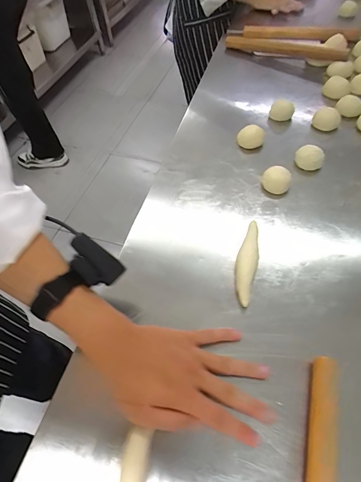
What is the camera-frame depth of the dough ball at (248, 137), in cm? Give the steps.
Opposite edges: (236, 137), (264, 137)
Actual size parallel to the image plane ≈ 5.6 cm
Size in pixels = 264 - 236 = 28 px
Focal length ≈ 310 px
Distance from the camera = focal length × actual size / size in pixels = 310 × 5.6 / 28 = 62.0 cm
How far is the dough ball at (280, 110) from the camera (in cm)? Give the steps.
Opposite edges: (269, 111), (294, 111)
Actual size parallel to the image plane ≈ 5.7 cm
Size in pixels = 294 - 269 = 25 px
Distance from the camera = focal length × actual size / size in pixels = 310 × 5.7 / 25 = 70.7 cm
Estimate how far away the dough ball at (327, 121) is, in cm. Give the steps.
Opposite edges: (311, 119), (341, 119)
Actual size parallel to the image plane ≈ 6.3 cm
Size in pixels = 341 - 311 = 30 px
Distance from the camera = focal length × actual size / size in pixels = 310 × 6.3 / 30 = 65.1 cm
